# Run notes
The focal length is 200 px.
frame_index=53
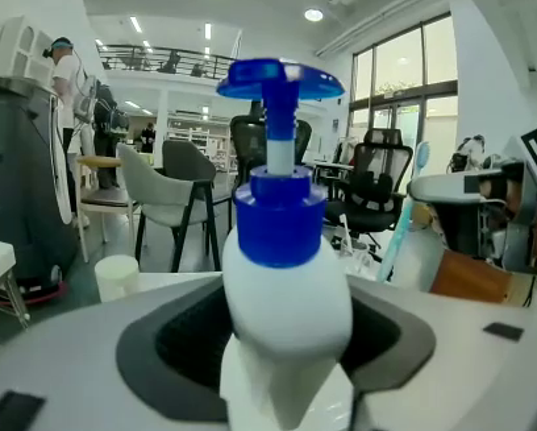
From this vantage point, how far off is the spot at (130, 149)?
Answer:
0.73 m
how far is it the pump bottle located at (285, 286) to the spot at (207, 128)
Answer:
6.37 m
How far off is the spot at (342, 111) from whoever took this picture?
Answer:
5.31 m
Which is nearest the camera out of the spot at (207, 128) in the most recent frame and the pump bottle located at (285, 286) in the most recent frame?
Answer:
The pump bottle located at (285, 286) in the most recent frame
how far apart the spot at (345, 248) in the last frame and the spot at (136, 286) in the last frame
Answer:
0.52 m
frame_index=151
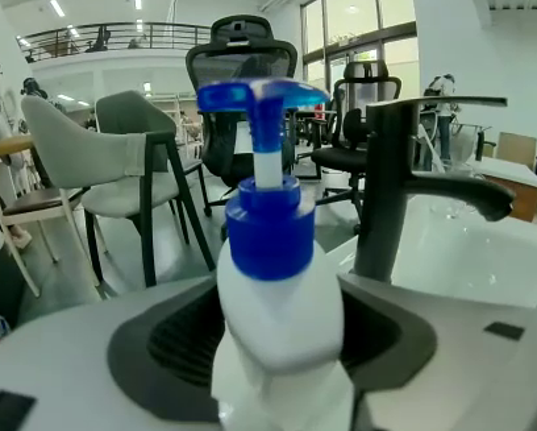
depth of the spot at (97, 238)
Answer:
0.96 m
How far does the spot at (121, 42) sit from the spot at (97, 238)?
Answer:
5.69 m
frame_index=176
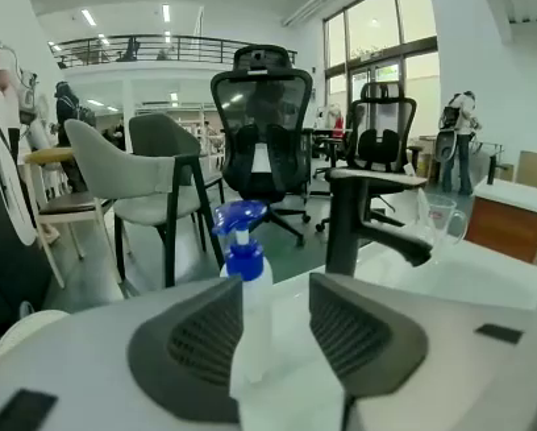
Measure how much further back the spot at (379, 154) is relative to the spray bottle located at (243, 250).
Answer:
1.21 m
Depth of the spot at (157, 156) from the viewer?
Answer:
0.89 m
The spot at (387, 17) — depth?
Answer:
2.70 m
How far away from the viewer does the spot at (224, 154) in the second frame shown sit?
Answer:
0.94 m
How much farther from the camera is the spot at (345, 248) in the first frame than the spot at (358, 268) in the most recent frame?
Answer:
0.24 m
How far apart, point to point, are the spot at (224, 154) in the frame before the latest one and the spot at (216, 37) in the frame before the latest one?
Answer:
0.57 m
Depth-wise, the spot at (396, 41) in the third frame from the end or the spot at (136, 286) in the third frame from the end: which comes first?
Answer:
The spot at (136, 286) in the third frame from the end
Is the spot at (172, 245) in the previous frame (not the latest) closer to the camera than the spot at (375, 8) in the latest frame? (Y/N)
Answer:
Y
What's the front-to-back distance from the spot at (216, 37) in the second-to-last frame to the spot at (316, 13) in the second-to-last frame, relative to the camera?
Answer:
3.05 m
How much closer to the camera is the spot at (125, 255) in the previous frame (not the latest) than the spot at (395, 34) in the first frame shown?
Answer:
2.32 m
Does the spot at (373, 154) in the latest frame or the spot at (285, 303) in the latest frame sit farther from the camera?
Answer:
The spot at (373, 154) in the latest frame
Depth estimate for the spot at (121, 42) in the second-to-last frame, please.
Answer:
3.18 m
